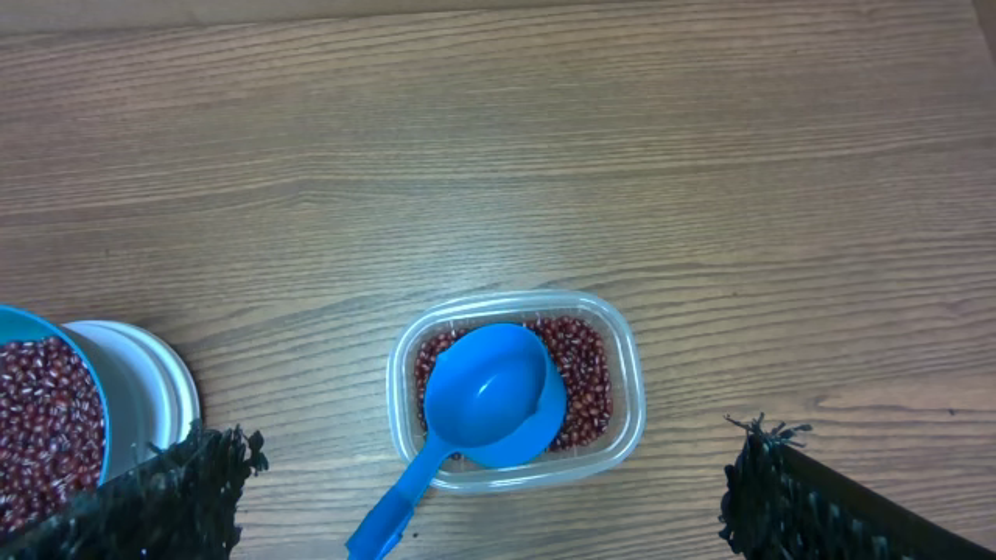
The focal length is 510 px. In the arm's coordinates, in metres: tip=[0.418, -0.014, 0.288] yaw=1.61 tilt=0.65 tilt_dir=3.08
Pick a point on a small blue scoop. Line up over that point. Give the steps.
Small blue scoop: at (495, 394)
Spot straight below the gripper: (468, 413)
Gap right in the picture ≈ 0.014 m
Gap up in the picture ≈ 0.010 m
Picture right, in the arm's axes = (cos(yaw), sin(yaw)) = (cos(1.61), sin(1.61)) = (-0.039, 0.999)
Picture up, in the arm's axes = (-sin(yaw), cos(yaw)) = (-0.999, -0.039)
Move = gap right × picture right + gap up × picture up = 0.014 × (-0.039, 0.999) + 0.010 × (-0.999, -0.039) = (-0.011, 0.014) m
Target = tip + move = (0.418, -0.014) + (-0.011, 0.014) = (0.407, 0.000) m
Length of the move = √((-0.011)² + 0.014²) = 0.018 m
Lined up before the move (within 0.02 m)? 0.018 < 0.02, so yes
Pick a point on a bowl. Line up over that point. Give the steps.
Bowl: at (557, 467)
Spot straight below the gripper: (468, 413)
Gap right in the picture ≈ 0.057 m
Gap up in the picture ≈ -0.034 m
Picture right, in the arm's axes = (cos(yaw), sin(yaw)) = (cos(1.61), sin(1.61)) = (-0.039, 0.999)
Picture up, in the arm's axes = (-sin(yaw), cos(yaw)) = (-0.999, -0.039)
Move = gap right × picture right + gap up × picture up = 0.057 × (-0.039, 0.999) + (-0.034) × (-0.999, -0.039) = (0.032, 0.058) m
Target = tip + move = (0.418, -0.014) + (0.032, 0.058) = (0.450, 0.044) m
Length of the move = √(0.032² + 0.058²) = 0.066 m
Lined up before the move (within 0.02 m)? 0.066 ≥ 0.02, so no
